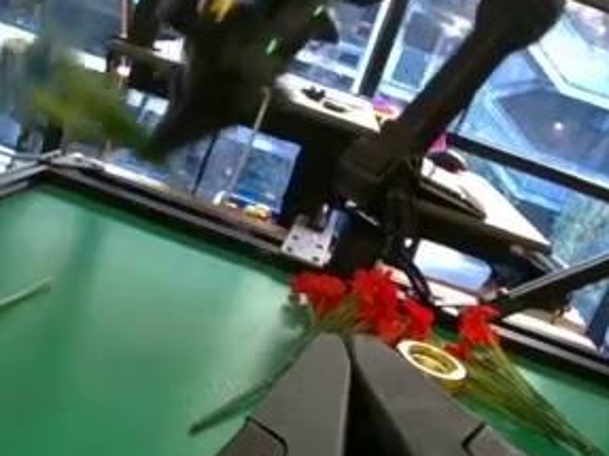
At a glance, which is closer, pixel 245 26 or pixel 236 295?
pixel 245 26

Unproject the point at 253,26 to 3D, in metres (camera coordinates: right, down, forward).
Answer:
(-0.042, -0.163, 0.558)

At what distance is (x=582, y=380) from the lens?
78.7 centimetres

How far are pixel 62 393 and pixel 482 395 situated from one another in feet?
1.24

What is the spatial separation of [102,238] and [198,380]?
10.15 inches

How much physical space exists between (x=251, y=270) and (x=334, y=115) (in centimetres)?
45.6

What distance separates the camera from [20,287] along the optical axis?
21.84 inches

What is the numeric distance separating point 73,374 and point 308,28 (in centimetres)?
33.9

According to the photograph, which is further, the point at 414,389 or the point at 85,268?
the point at 85,268

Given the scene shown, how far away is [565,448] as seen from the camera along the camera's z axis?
60.5cm

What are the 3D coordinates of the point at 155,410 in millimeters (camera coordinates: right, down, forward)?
(-101, 124, 460)

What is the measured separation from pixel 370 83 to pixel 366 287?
280.7 centimetres

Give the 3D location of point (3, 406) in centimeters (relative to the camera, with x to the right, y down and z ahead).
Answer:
(-18.5, 10.9, 41.0)

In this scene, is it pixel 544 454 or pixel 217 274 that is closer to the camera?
pixel 544 454

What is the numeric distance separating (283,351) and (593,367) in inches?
15.76

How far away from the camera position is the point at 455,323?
76.2cm

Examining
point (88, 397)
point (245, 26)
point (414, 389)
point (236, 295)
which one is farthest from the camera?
point (236, 295)

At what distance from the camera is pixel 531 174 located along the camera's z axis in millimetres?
3581

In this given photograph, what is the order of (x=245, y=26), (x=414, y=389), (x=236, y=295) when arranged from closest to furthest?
(x=414, y=389)
(x=245, y=26)
(x=236, y=295)

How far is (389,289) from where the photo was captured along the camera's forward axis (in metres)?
0.66

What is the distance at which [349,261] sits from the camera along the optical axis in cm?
77.8

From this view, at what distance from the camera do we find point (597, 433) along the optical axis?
662 mm

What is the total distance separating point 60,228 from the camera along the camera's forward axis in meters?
0.70
